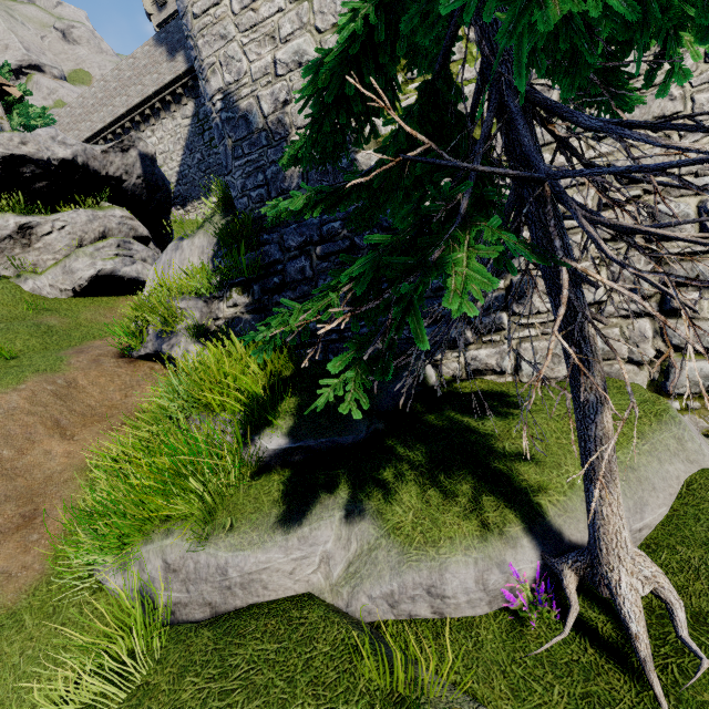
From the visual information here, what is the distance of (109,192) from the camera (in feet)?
42.6

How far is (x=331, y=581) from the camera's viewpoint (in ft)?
11.4

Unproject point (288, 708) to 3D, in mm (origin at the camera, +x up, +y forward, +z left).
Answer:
(-2428, 2432, 452)

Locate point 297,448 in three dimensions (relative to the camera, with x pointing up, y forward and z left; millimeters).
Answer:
(-1126, 4266, 686)

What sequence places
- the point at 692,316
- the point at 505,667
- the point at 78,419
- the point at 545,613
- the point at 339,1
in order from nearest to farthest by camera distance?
the point at 505,667 → the point at 545,613 → the point at 692,316 → the point at 339,1 → the point at 78,419

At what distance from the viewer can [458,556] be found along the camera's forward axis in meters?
3.20

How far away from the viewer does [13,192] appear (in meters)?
11.6

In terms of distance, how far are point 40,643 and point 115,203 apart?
14898 millimetres

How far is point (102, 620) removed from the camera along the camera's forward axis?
12.3 ft

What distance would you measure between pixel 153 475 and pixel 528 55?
450 centimetres

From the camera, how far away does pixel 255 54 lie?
20.6 ft

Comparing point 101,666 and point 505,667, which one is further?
point 101,666

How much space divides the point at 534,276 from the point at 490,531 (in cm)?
232

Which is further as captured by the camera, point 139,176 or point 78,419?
point 139,176

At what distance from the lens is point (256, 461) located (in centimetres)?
420

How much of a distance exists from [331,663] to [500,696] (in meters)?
1.25

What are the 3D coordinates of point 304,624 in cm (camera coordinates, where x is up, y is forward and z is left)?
(-229, 301, 43)

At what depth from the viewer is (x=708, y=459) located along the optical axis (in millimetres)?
3652

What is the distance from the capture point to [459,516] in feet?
11.3

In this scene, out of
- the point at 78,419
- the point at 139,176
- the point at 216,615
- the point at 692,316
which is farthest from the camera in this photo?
the point at 139,176

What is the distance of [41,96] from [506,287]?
93.5 meters

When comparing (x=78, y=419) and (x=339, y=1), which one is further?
(x=78, y=419)

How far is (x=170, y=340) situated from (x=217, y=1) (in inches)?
241
